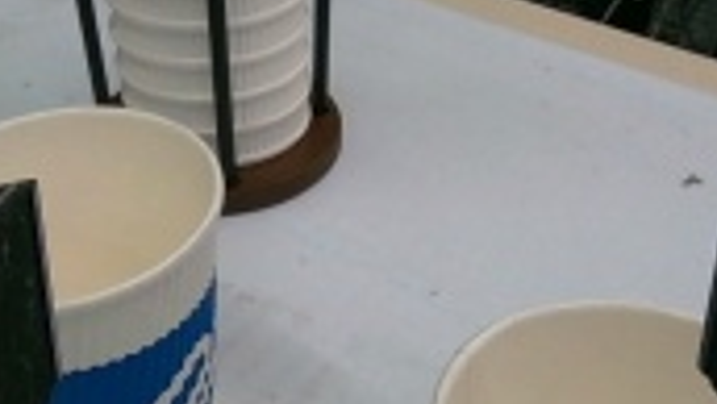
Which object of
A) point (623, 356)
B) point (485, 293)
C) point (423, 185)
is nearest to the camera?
point (623, 356)

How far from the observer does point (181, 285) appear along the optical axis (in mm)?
202

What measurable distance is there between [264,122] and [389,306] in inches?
3.62

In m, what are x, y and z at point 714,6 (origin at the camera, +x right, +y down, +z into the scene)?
(0.636, -0.347, 1.695)

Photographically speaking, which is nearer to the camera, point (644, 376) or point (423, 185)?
point (644, 376)

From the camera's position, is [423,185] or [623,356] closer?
[623,356]

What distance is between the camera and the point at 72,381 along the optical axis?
0.653 ft

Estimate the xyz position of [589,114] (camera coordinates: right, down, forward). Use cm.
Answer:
(10.4, -3.9, 42.2)

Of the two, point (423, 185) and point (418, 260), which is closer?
point (418, 260)

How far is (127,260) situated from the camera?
256 mm

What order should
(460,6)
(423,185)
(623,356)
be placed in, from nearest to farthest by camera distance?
1. (623,356)
2. (423,185)
3. (460,6)

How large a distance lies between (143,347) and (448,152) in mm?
217

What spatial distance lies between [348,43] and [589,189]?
0.16 m

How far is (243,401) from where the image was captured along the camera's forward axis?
0.28 meters

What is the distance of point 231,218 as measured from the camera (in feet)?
1.16

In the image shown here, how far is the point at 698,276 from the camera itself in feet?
1.09

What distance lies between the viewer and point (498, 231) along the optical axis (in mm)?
350

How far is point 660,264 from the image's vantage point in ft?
1.11

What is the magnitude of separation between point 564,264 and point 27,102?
256 mm

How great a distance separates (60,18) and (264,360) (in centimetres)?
28.6

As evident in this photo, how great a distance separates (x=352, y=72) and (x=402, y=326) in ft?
0.59

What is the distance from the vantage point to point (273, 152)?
367 millimetres

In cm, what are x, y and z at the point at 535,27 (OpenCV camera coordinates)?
(9.7, -9.5, 51.6)
